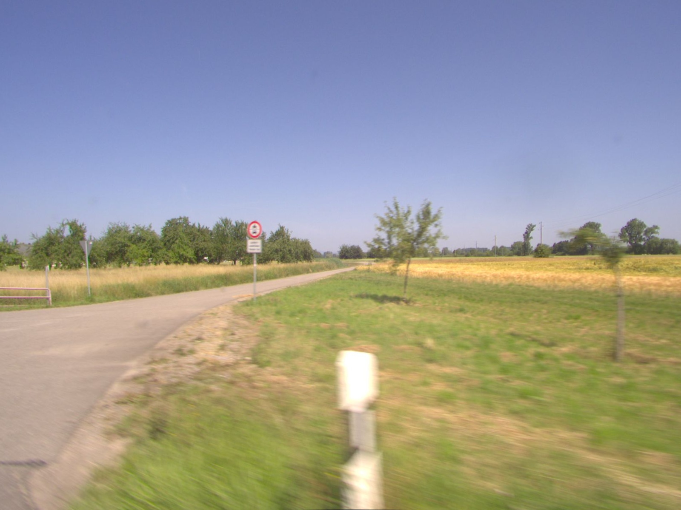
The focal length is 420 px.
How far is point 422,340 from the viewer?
30.8 feet

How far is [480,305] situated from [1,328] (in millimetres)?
17539

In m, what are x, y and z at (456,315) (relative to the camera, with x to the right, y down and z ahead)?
(4.36, 2.21, 15.54)

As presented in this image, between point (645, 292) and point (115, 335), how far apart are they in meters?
21.6

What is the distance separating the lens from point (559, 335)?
39.5 feet

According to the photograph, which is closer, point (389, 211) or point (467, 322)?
point (467, 322)

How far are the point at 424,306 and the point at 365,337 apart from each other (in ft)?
31.7

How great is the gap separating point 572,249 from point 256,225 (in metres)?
9.73

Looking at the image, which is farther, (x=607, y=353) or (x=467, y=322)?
(x=467, y=322)

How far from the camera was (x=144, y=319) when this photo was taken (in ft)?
38.3

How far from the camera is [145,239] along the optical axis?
72833 mm

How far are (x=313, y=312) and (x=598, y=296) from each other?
14.4 meters

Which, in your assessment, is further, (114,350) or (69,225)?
(69,225)

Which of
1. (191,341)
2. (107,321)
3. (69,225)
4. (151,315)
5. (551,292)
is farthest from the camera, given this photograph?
(69,225)

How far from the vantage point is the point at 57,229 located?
6074cm

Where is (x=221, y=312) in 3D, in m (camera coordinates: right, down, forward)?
(-3.70, 1.71, 13.05)

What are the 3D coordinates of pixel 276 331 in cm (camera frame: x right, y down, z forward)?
(-145, 169, 959)

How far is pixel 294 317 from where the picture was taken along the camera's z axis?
469 inches

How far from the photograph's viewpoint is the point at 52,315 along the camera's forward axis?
43.7 ft

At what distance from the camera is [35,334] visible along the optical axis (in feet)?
31.3

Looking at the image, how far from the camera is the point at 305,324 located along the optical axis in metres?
10.6

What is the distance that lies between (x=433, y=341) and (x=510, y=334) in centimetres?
316

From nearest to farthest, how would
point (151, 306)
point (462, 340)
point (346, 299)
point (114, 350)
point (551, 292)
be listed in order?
point (114, 350) → point (462, 340) → point (151, 306) → point (346, 299) → point (551, 292)
